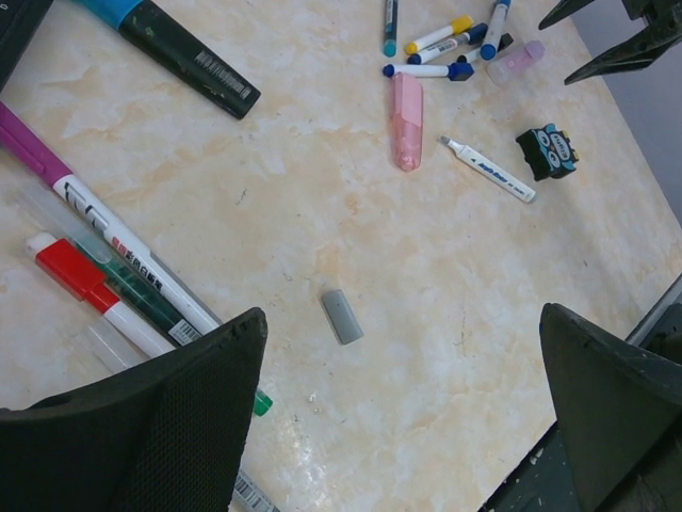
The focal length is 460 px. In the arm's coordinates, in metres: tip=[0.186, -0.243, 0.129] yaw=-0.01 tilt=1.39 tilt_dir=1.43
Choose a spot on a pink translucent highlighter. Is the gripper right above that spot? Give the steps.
Pink translucent highlighter: at (406, 85)
Going straight down, the gripper lands at: (271, 379)
Error right in the image ~ 0.067 m
Error up in the image ~ 0.231 m
Image right, in the arm's axes = (cos(yaw), sin(yaw)) = (cos(-0.01), sin(-0.01)) = (1.000, -0.010)
Image up, in the arm's axes = (-sin(yaw), cos(yaw)) = (0.010, 1.000)
Move = error right * image right + error up * image up = 0.067 * (1.000, -0.010) + 0.231 * (0.010, 1.000) = (0.069, 0.230) m
Target = tip + move = (0.186, -0.243) + (0.069, 0.230) = (0.255, -0.013) m
Distance to move = sqrt(0.069**2 + 0.230**2) = 0.240 m
Lined up (within 0.02 m)? 0.240 >= 0.02, so no
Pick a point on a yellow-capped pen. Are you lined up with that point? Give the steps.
Yellow-capped pen: at (459, 26)
Going straight down, the gripper lands at: (271, 379)
Error right in the image ~ 0.128 m
Error up in the image ~ 0.348 m
Image right, in the arm's axes = (cos(yaw), sin(yaw)) = (cos(-0.01), sin(-0.01)) = (1.000, -0.010)
Image up, in the arm's axes = (-sin(yaw), cos(yaw)) = (0.010, 1.000)
Move = error right * image right + error up * image up = 0.128 * (1.000, -0.010) + 0.348 * (0.010, 1.000) = (0.131, 0.347) m
Target = tip + move = (0.186, -0.243) + (0.131, 0.347) = (0.317, 0.104) m
Distance to move = sqrt(0.131**2 + 0.347**2) = 0.371 m
Lined up (within 0.02 m)? 0.371 >= 0.02, so no
